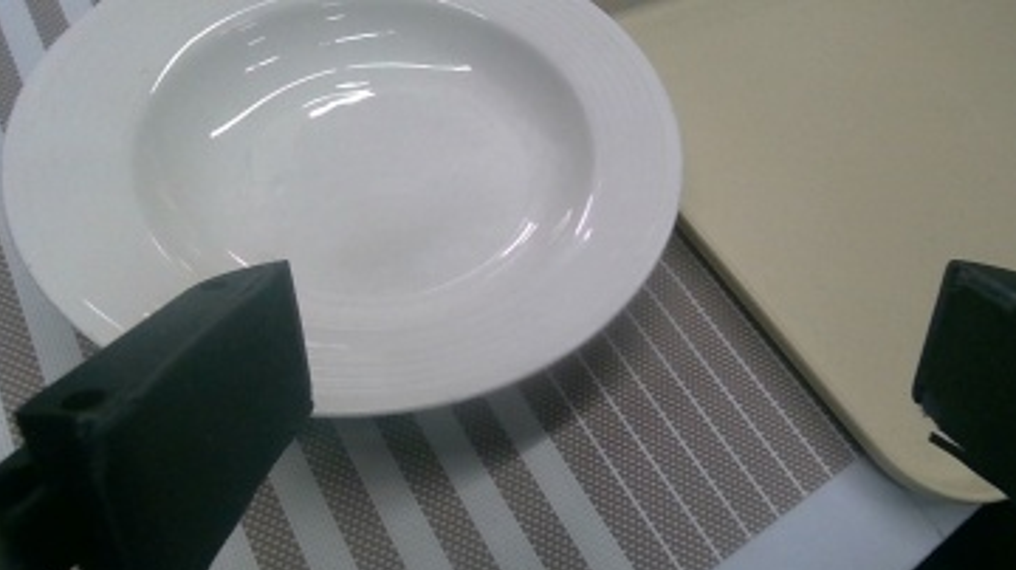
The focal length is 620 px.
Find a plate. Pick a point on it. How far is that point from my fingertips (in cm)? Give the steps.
Where the fingertips would meet: pixel (600, 312), depth ~ 10.8 cm
Plate: pixel (342, 170), depth ~ 23.0 cm
Forward = object depth - fingertip depth = 23.0 - 10.8 = 12.2 cm
Right of the fingertips ~ -9.1 cm
Down from the fingertips ~ -5.9 cm
Distance = sqrt(forward**2 + right**2 + down**2) = sqrt(12.2**2 + (-9.1)**2 + (-5.9)**2) = 16.3 cm
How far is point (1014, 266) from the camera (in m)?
0.259
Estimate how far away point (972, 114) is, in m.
0.301
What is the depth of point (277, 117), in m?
0.235
